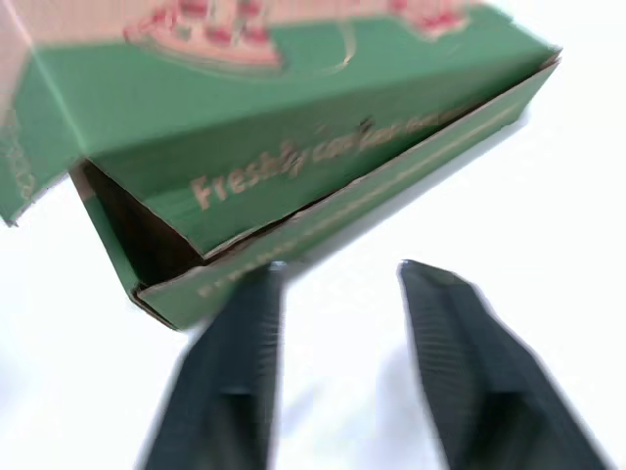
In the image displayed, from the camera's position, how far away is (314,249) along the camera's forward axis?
6.85 inches

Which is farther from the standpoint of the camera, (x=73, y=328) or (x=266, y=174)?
(x=73, y=328)

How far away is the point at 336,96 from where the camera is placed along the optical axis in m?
0.12

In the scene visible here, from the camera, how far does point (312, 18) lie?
0.14 metres

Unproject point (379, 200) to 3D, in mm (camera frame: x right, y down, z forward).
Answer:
(30, -17, 180)

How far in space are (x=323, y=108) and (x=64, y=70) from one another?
0.07 m

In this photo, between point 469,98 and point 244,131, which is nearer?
point 244,131

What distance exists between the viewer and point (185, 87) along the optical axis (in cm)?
10.1

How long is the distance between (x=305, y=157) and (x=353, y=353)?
0.08 m

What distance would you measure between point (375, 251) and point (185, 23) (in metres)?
0.11

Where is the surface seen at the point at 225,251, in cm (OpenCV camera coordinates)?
(-2.9, 0.5, 12.7)

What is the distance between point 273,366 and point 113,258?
0.232 feet

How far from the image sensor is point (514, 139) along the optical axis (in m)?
0.21

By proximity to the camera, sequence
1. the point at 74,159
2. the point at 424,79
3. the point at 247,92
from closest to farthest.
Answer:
the point at 74,159 < the point at 247,92 < the point at 424,79

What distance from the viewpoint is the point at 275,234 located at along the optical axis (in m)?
0.14

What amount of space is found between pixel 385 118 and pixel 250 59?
52mm

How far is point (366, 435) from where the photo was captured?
133 millimetres

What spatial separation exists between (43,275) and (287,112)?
137mm

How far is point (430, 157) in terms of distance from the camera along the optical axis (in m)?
0.18

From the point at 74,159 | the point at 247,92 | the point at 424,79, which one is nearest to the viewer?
the point at 74,159

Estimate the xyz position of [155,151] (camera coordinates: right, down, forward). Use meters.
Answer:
(-0.038, -0.020, 0.091)

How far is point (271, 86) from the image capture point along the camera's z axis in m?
0.11

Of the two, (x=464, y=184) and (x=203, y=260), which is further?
(x=464, y=184)
